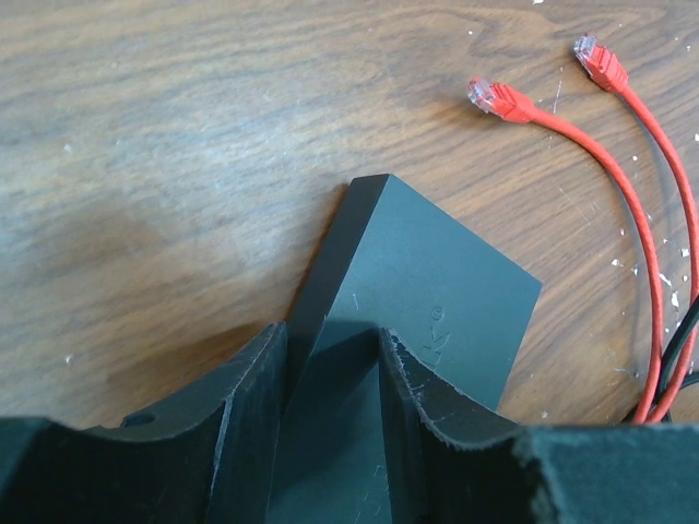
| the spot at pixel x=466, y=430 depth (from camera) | 2.6 inches |
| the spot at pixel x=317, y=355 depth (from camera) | 5.5 inches |
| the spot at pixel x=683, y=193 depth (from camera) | 11.2 inches |
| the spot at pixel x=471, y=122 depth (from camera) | 7.8 inches |
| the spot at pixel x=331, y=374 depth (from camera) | 5.7 inches |
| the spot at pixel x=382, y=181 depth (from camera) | 6.0 inches |
